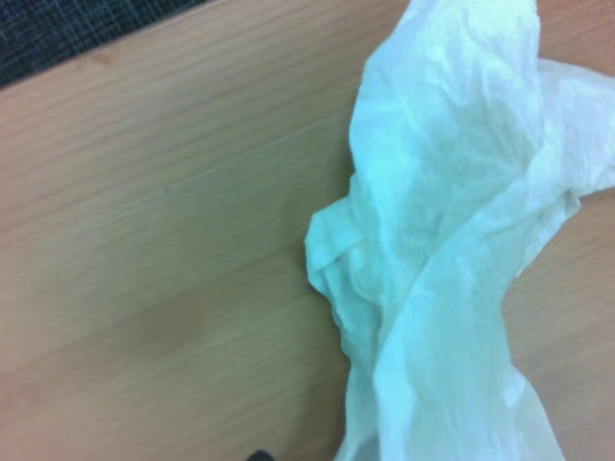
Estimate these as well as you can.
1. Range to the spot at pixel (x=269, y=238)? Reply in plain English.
The estimated depth of the spot at pixel (x=269, y=238) from the camera is 15.4 centimeters.
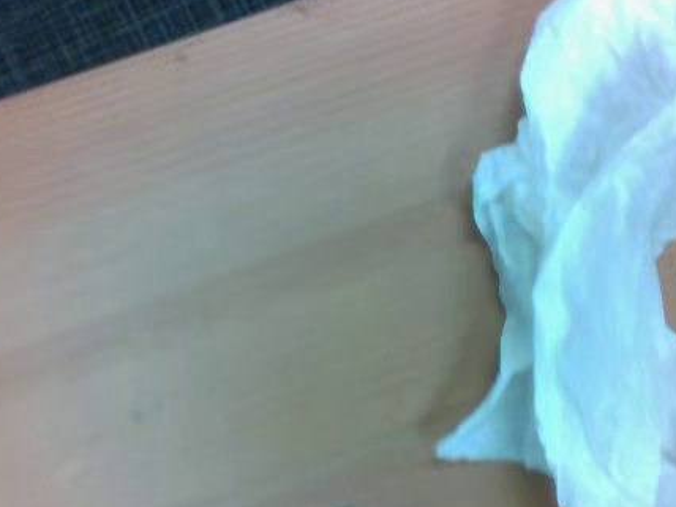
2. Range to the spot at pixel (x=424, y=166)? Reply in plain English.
The estimated depth of the spot at pixel (x=424, y=166) from the camera is 26.4 centimeters.
